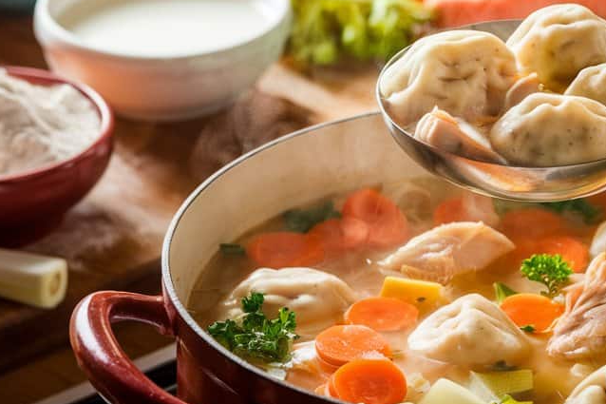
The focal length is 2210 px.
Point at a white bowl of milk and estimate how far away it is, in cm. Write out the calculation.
Pixel: (163, 29)
Opposite edges: (35, 29), (289, 29)
Span in the image = 289 − 35 = 254 px
True span ≈ 13.1 cm
Depth = focal length × true span ÷ span in the image = 2210 × 13.1 ÷ 254 = 114.0 cm
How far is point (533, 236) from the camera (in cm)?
91.7
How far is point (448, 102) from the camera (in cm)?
84.4
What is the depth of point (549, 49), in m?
0.86
